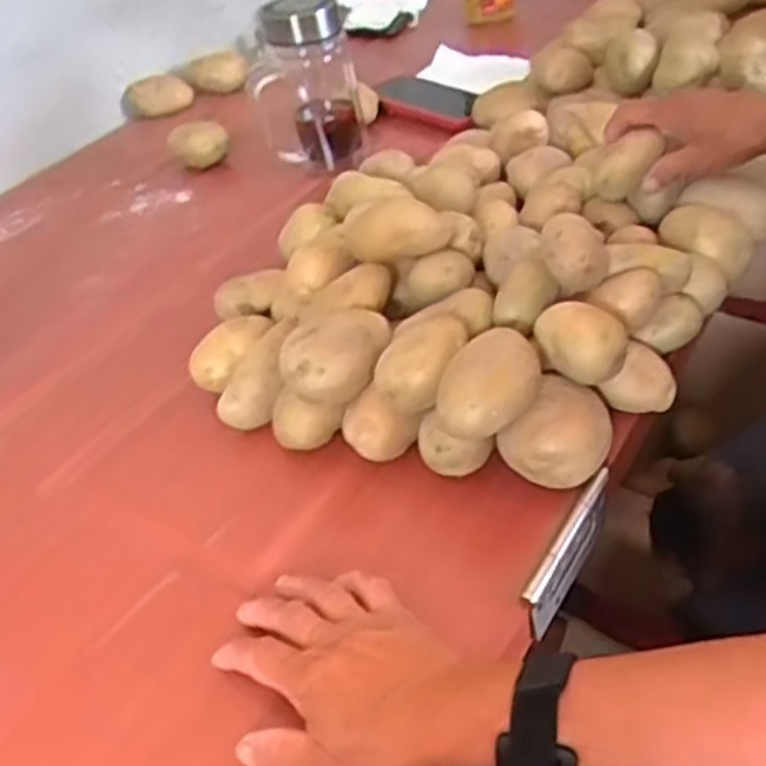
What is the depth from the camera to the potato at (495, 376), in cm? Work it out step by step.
Edge pixels: (489, 330), (489, 438)
Real span across the view ≈ 6.3 cm
Apparent span = 438 − 330 = 108 px
Focal length ≈ 850 px
Distance = focal length × real span / apparent span = 850 × 6.3 / 108 = 49.6 cm
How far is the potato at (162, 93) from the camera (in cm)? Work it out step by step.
Edge pixels: (120, 106), (192, 87)
Real span across the view ≈ 9.2 cm
Apparent span = √((192 − 120)² + (106 − 87)²) = 74 px
Distance = focal length × real span / apparent span = 850 × 9.2 / 74 = 105.7 cm
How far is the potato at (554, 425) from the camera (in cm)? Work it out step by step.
Edge pixels: (595, 392), (526, 480)
Real span across the view ≈ 6.8 cm
Apparent span = √((595 − 526)² + (480 − 392)²) = 112 px
Distance = focal length × real span / apparent span = 850 × 6.8 / 112 = 51.6 cm
